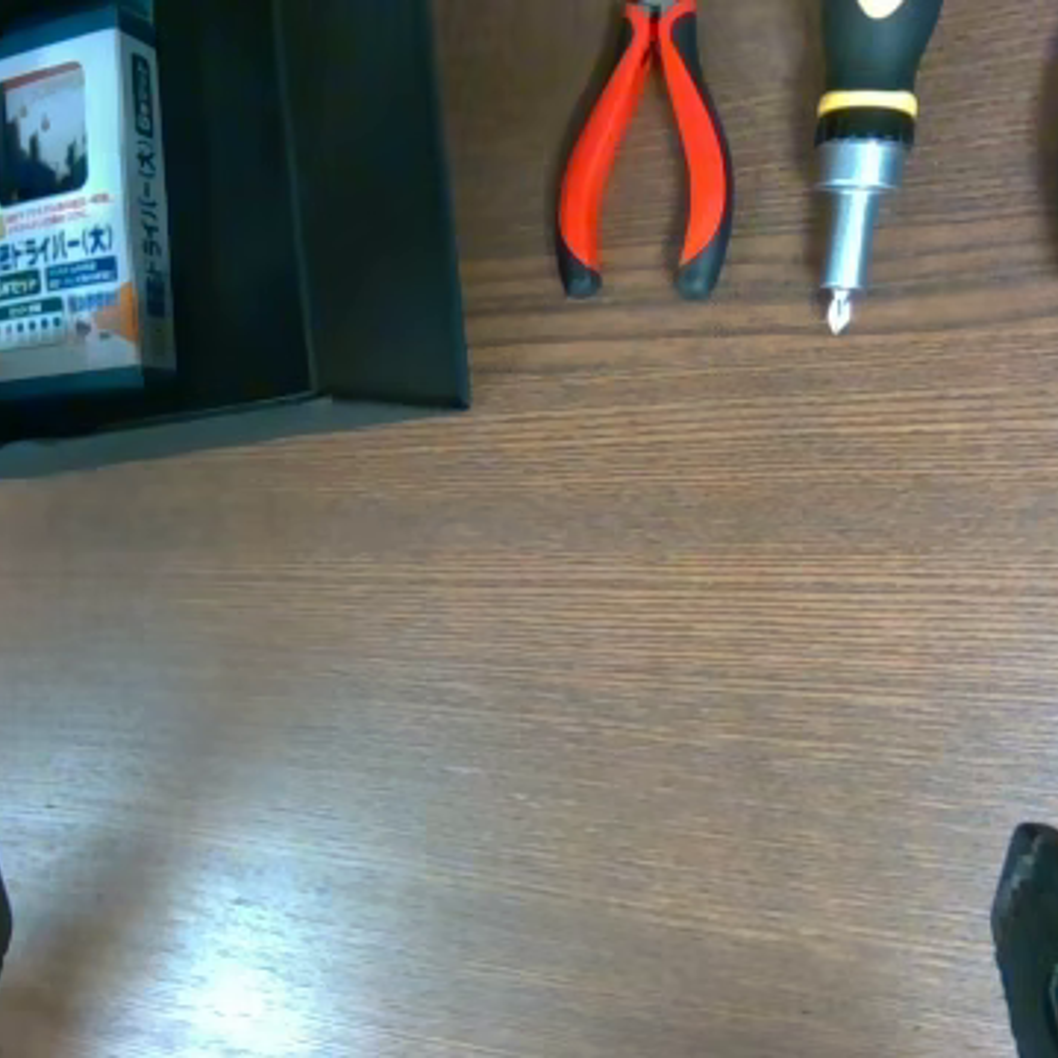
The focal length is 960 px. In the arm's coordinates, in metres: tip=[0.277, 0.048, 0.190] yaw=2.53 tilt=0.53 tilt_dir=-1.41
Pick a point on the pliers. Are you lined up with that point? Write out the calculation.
Pliers: pixel (583, 189)
Going straight down, the gripper lands at: (768, 610)
Error right in the image ≈ -0.055 m
Error up in the image ≈ 0.123 m
Image right, in the arm's axes = (cos(yaw), sin(yaw)) = (cos(2.53), sin(2.53)) = (-0.819, 0.574)
Image up, in the arm's axes = (-sin(yaw), cos(yaw)) = (-0.574, -0.819)
Move = error right × image right + error up × image up = -0.055 × (-0.819, 0.574) + 0.123 × (-0.574, -0.819) = (-0.026, -0.132) m
New position = tip + move = (0.277, 0.048) + (-0.026, -0.132) = (0.251, -0.084) m
Length of the move = √((-0.026)² + (-0.132)²) = 0.135 m
Lined up (within 0.02 m)? 0.135 ≥ 0.02, so no
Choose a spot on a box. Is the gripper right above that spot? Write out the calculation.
Box: pixel (66, 174)
Going straight down, the gripper lands at: (768, 610)
Error right in the image ≈ -0.243 m
Error up in the image ≈ 0.143 m
Image right, in the arm's axes = (cos(yaw), sin(yaw)) = (cos(2.53), sin(2.53)) = (-0.819, 0.574)
Image up, in the arm's axes = (-sin(yaw), cos(yaw)) = (-0.574, -0.819)
Move = error right × image right + error up × image up = -0.243 × (-0.819, 0.574) + 0.143 × (-0.574, -0.819) = (0.117, -0.257) m
New position = tip + move = (0.277, 0.048) + (0.117, -0.257) = (0.394, -0.209) m
Length of the move = √(0.117² + (-0.257)²) = 0.282 m
Lined up (within 0.02 m)? 0.282 ≥ 0.02, so no
